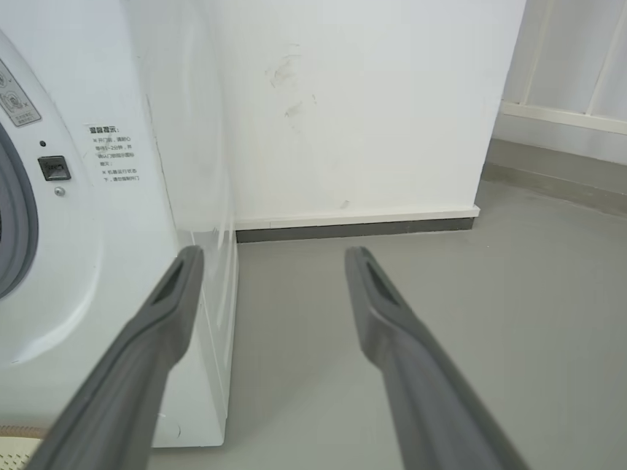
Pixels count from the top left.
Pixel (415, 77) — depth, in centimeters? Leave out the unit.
84.2
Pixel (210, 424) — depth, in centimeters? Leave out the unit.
50.1
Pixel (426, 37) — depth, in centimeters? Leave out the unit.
79.6
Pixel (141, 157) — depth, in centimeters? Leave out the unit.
27.7
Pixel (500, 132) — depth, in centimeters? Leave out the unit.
151.5
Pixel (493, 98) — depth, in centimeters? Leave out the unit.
88.1
